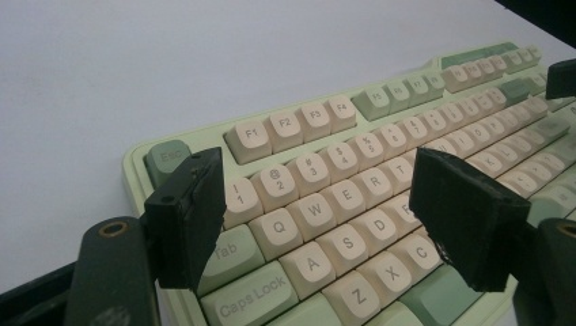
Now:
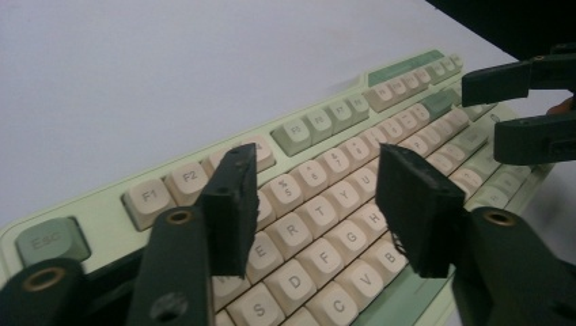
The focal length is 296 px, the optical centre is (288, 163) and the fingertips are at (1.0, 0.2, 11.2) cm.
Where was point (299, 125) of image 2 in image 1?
[379, 93]
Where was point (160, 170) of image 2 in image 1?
[261, 116]
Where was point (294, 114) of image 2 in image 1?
[376, 83]
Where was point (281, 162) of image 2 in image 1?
[361, 125]
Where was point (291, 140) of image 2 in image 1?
[372, 105]
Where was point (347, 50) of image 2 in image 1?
[414, 40]
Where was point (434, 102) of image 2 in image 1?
[510, 88]
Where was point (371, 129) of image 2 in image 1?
[448, 105]
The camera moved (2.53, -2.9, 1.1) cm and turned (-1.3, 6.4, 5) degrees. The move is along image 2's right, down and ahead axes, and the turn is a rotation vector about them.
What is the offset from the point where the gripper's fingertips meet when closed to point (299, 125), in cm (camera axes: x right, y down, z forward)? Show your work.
Same point in image 1: (379, 93)
Lens distortion: small
With the camera's turn undone = (379, 93) rotated by (1.3, -6.4, -5) degrees = (338, 82)
Parallax in y = 82 − 125 = -43 px
Pixels from centre = 82 − 163 = -81 px
Depth = (focal length × move down − pixels from centre × move ahead) / parallax = (296 × (-2.9) − (-81) × 1.1) / (-43) = (-858.4 − (-89.1)) / (-43) = -769.3 / (-43) = 17.9 cm
Right of the camera = (x − centre x) × depth / focal length = (299 − 288) × 17.9 / 296 = 0.7 cm
Down from the camera = (y − centre y) × depth / focal length = (125 − 163) × 17.9 / 296 = -2.3 cm
From the fingertips = (right, down, depth) − fingertips = (0.7, -2.3, 17.9) − (1.0, 0.2, 11.2) = (-0.3, -2.5, 6.7) cm
If I closed now, would that point be between the fingertips? no
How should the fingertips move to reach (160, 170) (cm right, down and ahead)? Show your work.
Same point in image 1: (261, 116)
Lens distortion: small
With the camera's turn undone = (261, 116) rotated by (1.3, -6.4, -5) degrees = (223, 112)
Parallax in x = 223 − 160 = 63 px
Pixels from centre = 223 − 288 = -65 px
Depth = (focal length × move right − pixels from centre × move ahead) / parallax = (296 × 2.53 − (-65) × 1.1) / 63 = (748.88 − (-71.5)) / 63 = 820.38 / 63 = 13.0 cm
Right of the camera = (x − centre x) × depth / focal length = (160 − 288) × 13.0 / 296 = -5.6 cm
Down from the camera = (y − centre y) × depth / focal length = (170 − 163) × 13.0 / 296 = 0.3 cm
From the fingertips = (right, down, depth) − fingertips = (-5.6, 0.3, 13.0) − (1.0, 0.2, 11.2) = (-6.6, 0.1, 1.8) cm
If I closed now, would that point be between the fingertips? no
